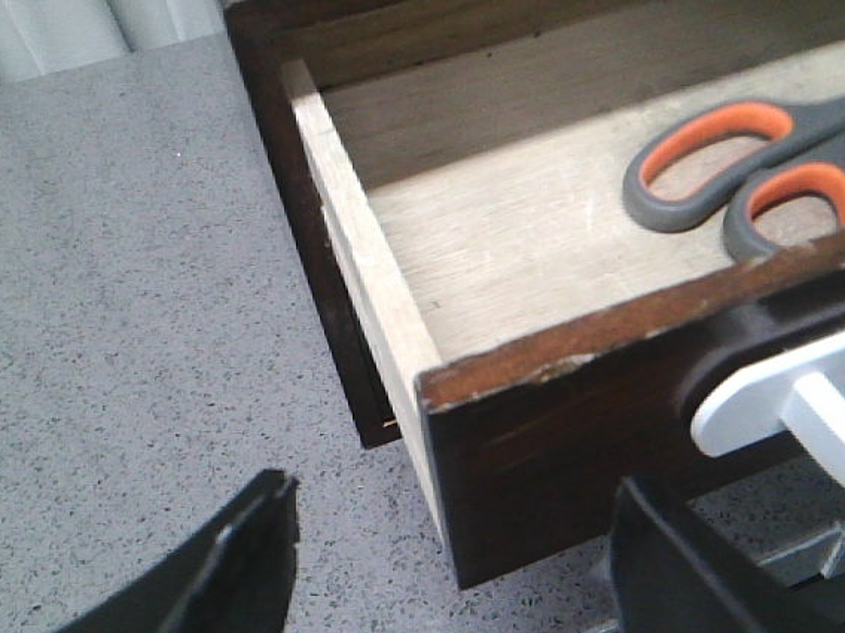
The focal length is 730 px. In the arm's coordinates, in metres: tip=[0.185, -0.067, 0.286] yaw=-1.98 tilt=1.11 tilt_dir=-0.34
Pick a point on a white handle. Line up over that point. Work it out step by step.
White handle: at (826, 404)
Where the gripper would land: below the image
Gap right in the image: about 0.072 m
Gap up in the image: about 0.032 m
Image right, in the arm's axes = (cos(yaw), sin(yaw)) = (cos(-1.98), sin(-1.98)) = (-0.398, -0.917)
Image up, in the arm's axes = (-sin(yaw), cos(yaw)) = (0.917, -0.398)
Move = gap right * image right + gap up * image up = 0.072 * (-0.398, -0.917) + 0.032 * (0.917, -0.398) = (0.001, -0.079) m
Target = tip + move = (0.185, -0.067) + (0.001, -0.079) = (0.186, -0.146) m
Distance to move = sqrt(0.001^2 + (-0.079)^2) = 0.079 m
Lined up already (within 0.02 m)? 0.079 >= 0.02, so no
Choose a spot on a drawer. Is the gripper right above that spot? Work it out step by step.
Drawer: at (573, 419)
Where the gripper would land: below the image
Gap right in the image: about 0.022 m
Gap up in the image: about 0.025 m
Image right, in the arm's axes = (cos(yaw), sin(yaw)) = (cos(-1.98), sin(-1.98)) = (-0.398, -0.917)
Image up, in the arm's axes = (-sin(yaw), cos(yaw)) = (0.917, -0.398)
Move = gap right * image right + gap up * image up = 0.022 * (-0.398, -0.917) + 0.025 * (0.917, -0.398) = (0.014, -0.030) m
Target = tip + move = (0.185, -0.067) + (0.014, -0.030) = (0.199, -0.097) m
Distance to move = sqrt(0.014^2 + (-0.030)^2) = 0.033 m
Lined up (within 0.02 m)? 0.033 >= 0.02, so no
